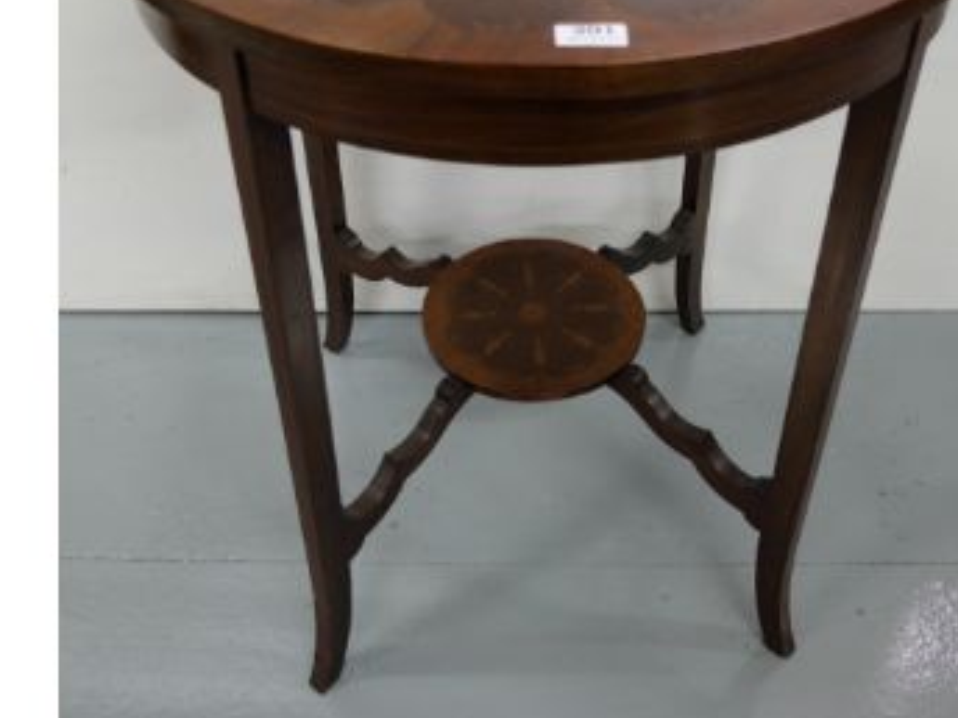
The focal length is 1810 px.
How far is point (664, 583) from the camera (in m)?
1.750
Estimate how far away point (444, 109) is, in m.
1.194
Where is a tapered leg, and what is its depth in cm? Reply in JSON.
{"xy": [293, 357], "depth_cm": 142.2}
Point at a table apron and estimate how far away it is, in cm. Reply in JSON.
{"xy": [538, 118], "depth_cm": 119.0}
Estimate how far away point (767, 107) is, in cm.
122.1
